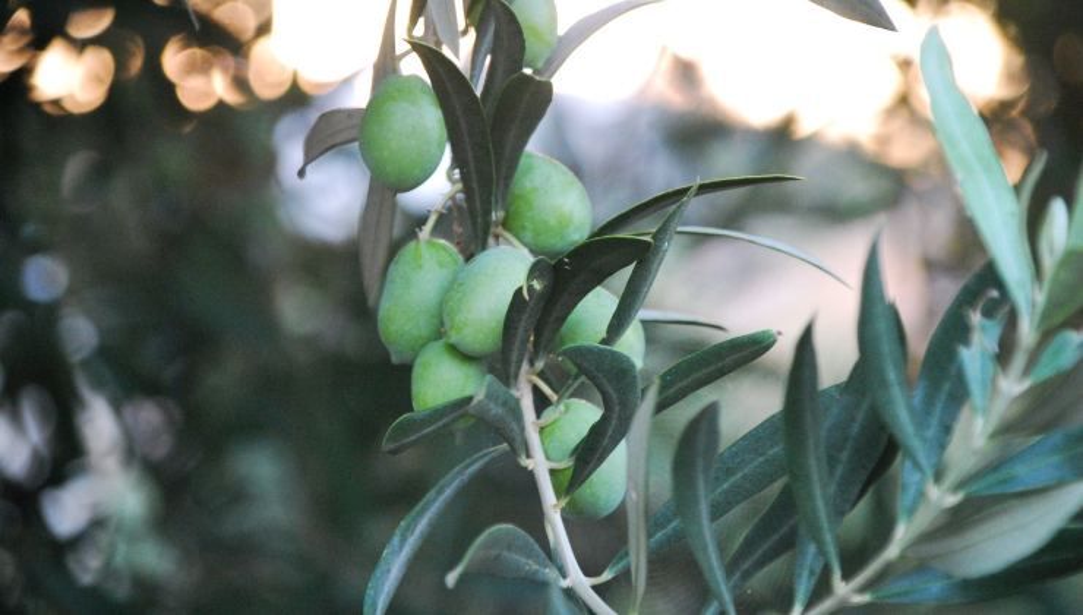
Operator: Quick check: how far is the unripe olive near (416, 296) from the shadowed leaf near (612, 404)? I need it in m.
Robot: 0.055 m
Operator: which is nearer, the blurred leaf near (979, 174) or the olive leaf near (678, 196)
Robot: the blurred leaf
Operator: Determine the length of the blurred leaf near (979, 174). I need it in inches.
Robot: 1.9 in
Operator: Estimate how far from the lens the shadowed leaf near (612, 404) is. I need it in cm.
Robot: 31.1 cm
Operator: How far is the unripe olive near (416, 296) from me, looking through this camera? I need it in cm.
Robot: 34.7 cm
